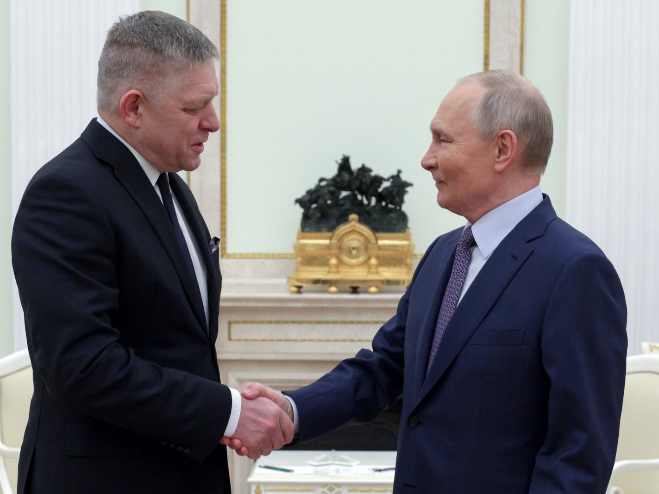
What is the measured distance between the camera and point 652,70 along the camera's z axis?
4736 millimetres

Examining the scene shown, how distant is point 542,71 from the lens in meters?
4.86

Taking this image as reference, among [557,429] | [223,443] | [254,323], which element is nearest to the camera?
[557,429]

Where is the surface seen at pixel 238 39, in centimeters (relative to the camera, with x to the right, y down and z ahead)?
(-54, -124, 483)

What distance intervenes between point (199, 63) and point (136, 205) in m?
0.39

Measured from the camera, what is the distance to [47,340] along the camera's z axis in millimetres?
1675

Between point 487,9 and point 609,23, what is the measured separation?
709 mm

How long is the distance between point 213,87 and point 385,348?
2.76ft

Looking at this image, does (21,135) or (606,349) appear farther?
(21,135)

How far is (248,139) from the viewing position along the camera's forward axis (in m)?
4.85

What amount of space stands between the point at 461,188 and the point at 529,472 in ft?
2.09

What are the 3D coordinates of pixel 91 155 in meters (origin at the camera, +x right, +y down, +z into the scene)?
(-0.55, -0.21, 1.86)

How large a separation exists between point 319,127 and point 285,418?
9.70 ft

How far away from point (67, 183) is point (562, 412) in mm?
1126

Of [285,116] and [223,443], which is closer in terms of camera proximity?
[223,443]

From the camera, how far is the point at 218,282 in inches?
80.8

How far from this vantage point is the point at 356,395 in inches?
87.8

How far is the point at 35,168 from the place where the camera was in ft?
15.4

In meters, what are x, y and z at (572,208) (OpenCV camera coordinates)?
(1.43, -0.23, 4.78)

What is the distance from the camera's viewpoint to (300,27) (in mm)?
4854

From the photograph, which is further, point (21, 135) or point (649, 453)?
point (21, 135)

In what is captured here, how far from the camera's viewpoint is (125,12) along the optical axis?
4700 mm

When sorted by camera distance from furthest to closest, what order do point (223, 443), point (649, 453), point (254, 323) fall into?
point (254, 323) > point (649, 453) > point (223, 443)
